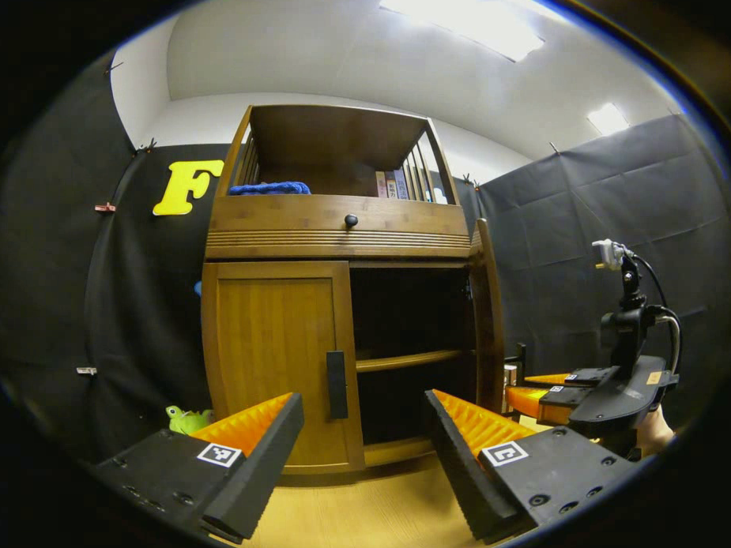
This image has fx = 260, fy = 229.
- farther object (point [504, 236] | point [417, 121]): point [504, 236]
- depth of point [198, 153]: 0.83 meters
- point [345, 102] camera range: 1.64 meters
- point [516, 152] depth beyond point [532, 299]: 1.30 meters
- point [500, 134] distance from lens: 2.14 meters
